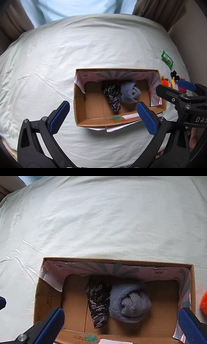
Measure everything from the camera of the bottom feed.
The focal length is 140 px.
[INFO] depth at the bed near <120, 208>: 15.1 inches
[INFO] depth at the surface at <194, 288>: 6.9 inches
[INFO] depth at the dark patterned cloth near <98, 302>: 11.0 inches
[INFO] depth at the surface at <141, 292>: 10.0 inches
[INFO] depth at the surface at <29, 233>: 18.8 inches
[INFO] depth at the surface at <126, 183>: 16.3 inches
